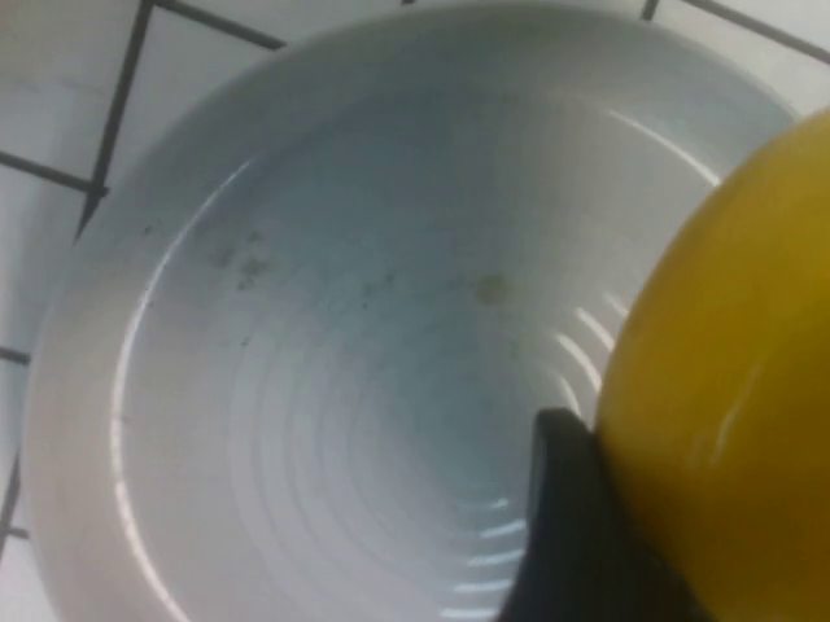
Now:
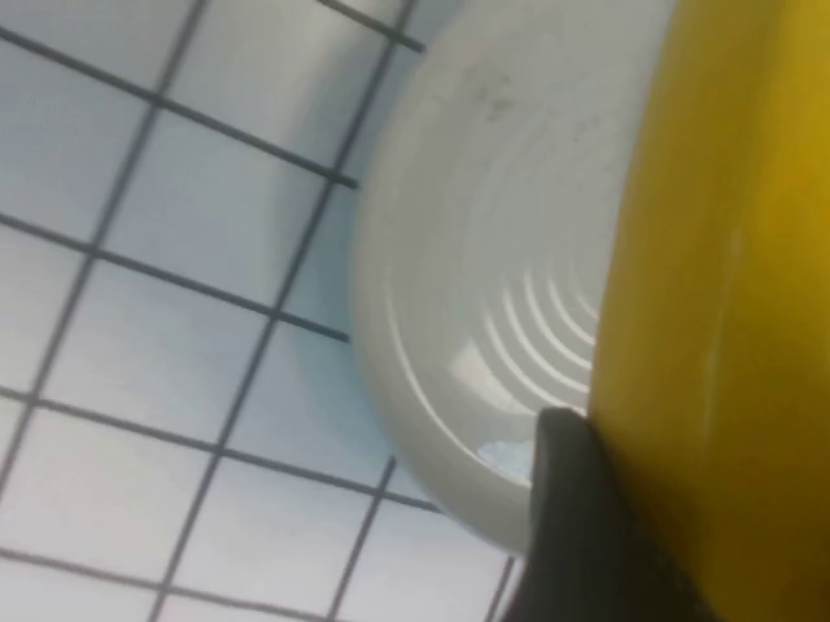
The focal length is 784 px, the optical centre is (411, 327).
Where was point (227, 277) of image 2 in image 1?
out of view
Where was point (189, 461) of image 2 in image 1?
out of view
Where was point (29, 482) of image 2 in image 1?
out of view
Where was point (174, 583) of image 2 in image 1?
out of view
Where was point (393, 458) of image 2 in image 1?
out of view
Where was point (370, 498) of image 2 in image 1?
out of view
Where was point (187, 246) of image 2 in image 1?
out of view
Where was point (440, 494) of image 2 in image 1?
out of view
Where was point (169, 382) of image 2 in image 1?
out of view
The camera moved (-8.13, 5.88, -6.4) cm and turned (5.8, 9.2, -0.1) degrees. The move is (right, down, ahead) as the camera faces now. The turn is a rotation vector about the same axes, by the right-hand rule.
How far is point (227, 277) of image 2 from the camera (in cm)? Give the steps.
In image 1: out of view, so can't triangulate
Estimated depth ≈ 21.5 cm
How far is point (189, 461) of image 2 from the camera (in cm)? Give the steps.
In image 1: out of view, so can't triangulate
Estimated depth ≈ 21.9 cm
